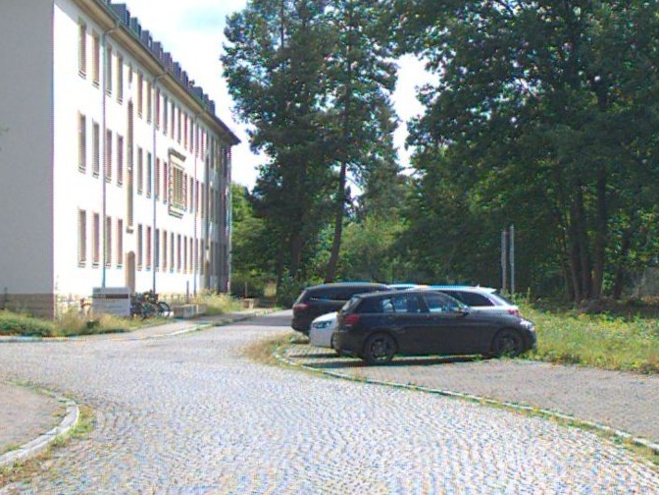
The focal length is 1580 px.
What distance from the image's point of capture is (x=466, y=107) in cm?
7683

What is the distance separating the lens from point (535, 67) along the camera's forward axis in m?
74.4

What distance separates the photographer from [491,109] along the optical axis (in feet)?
252

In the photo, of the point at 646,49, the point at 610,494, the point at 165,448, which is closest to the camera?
the point at 610,494

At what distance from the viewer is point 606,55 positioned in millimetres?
68502

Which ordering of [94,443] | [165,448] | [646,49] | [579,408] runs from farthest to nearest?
[646,49] → [579,408] → [94,443] → [165,448]

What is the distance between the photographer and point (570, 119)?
76715mm

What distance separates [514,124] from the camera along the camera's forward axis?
7594cm

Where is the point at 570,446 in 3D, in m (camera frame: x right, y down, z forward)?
(2.42, 1.90, 15.77)

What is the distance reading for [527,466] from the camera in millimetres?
13794

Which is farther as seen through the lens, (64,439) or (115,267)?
(115,267)

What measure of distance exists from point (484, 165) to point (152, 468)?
63442 mm

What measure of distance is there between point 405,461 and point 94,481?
283cm

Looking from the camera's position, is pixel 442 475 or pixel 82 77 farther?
pixel 82 77

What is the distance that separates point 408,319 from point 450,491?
67.8 ft

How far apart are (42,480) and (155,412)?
6799mm

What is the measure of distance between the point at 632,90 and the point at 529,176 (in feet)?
41.5

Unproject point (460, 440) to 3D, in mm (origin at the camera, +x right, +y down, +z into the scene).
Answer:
(1328, 1860, 15930)

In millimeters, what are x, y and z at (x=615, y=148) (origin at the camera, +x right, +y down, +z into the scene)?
(12368, -4072, 68162)

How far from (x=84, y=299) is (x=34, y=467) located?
4862 cm

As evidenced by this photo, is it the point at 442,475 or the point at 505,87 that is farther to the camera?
the point at 505,87

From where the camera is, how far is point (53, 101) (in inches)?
2253

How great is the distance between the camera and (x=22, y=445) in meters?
15.3
